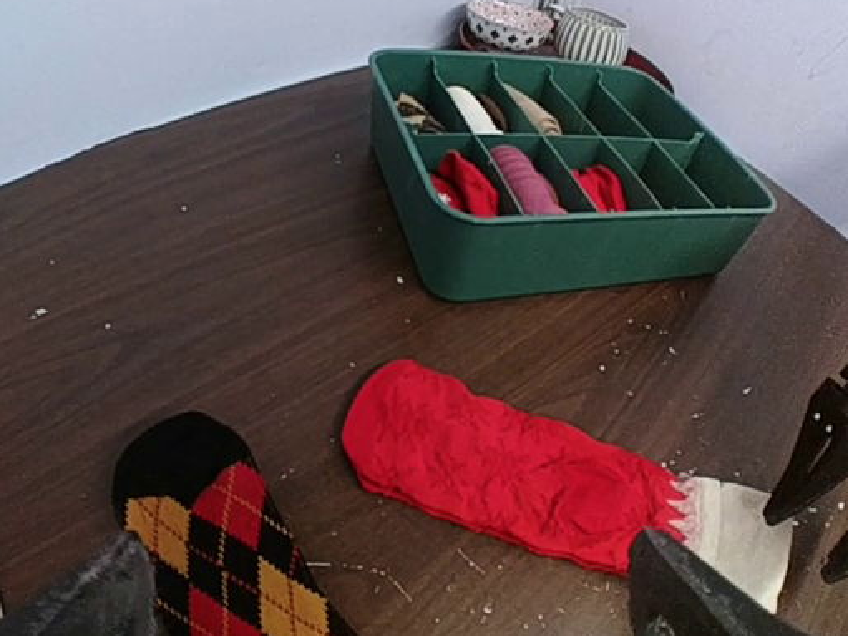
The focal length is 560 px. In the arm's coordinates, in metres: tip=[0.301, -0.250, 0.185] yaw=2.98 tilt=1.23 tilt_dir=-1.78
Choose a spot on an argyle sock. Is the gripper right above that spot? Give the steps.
Argyle sock: pixel (228, 550)
Spot straight below the gripper: below the image
Error right in the image ≈ -0.059 m
Error up in the image ≈ 0.050 m
Image right, in the arm's axes = (cos(yaw), sin(yaw)) = (cos(2.98), sin(2.98)) = (-0.987, 0.161)
Image up, in the arm's axes = (-sin(yaw), cos(yaw)) = (-0.161, -0.987)
Move = error right × image right + error up × image up = -0.059 × (-0.987, 0.161) + 0.050 × (-0.161, -0.987) = (0.050, -0.059) m
Goal = tip + move = (0.301, -0.250) + (0.050, -0.059) = (0.351, -0.309) m
Distance to move = √(0.050² + (-0.059)²) = 0.077 m
Lined up (within 0.02 m)? 0.077 ≥ 0.02, so no
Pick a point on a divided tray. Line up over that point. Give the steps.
Divided tray: pixel (570, 259)
Spot straight below the gripper: below the image
Error right in the image ≈ 0.136 m
Error up in the image ≈ 0.240 m
Image right, in the arm's axes = (cos(yaw), sin(yaw)) = (cos(2.98), sin(2.98)) = (-0.987, 0.161)
Image up, in the arm's axes = (-sin(yaw), cos(yaw)) = (-0.161, -0.987)
Move = error right × image right + error up × image up = 0.136 × (-0.987, 0.161) + 0.240 × (-0.161, -0.987) = (-0.173, -0.215) m
Goal = tip + move = (0.301, -0.250) + (-0.173, -0.215) = (0.128, -0.465) m
Distance to move = √((-0.173)² + (-0.215)²) = 0.276 m
Lined up already (within 0.02 m)? 0.276 ≥ 0.02, so no
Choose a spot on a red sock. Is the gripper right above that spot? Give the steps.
Red sock: pixel (503, 470)
Spot straight below the gripper: below the image
Error right in the image ≈ 0.079 m
Error up in the image ≈ 0.102 m
Image right, in the arm's axes = (cos(yaw), sin(yaw)) = (cos(2.98), sin(2.98)) = (-0.987, 0.161)
Image up, in the arm's axes = (-sin(yaw), cos(yaw)) = (-0.161, -0.987)
Move = error right × image right + error up × image up = 0.079 × (-0.987, 0.161) + 0.102 × (-0.161, -0.987) = (-0.094, -0.088) m
Goal = tip + move = (0.301, -0.250) + (-0.094, -0.088) = (0.207, -0.338) m
Distance to move = √((-0.094)² + (-0.088)²) = 0.129 m
Lined up (within 0.02 m)? 0.129 ≥ 0.02, so no
